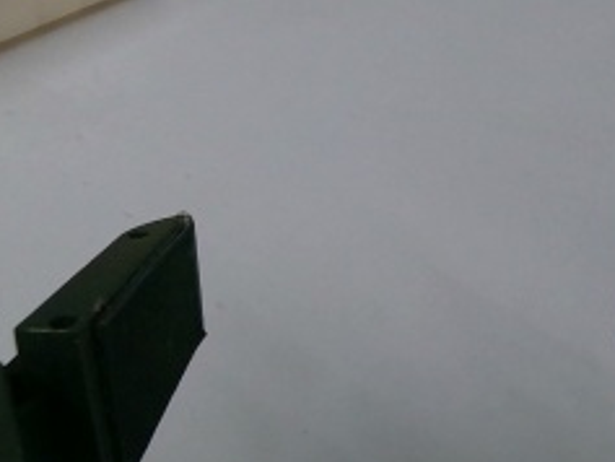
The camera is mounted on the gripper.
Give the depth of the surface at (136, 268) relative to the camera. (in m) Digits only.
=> 0.080
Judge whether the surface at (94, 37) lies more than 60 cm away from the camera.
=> No.
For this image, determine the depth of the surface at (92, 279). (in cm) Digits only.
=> 7.8
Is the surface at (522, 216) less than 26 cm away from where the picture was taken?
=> Yes.
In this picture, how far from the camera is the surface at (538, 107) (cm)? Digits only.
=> 25.0
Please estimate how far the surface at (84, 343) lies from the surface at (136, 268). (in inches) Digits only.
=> 0.6
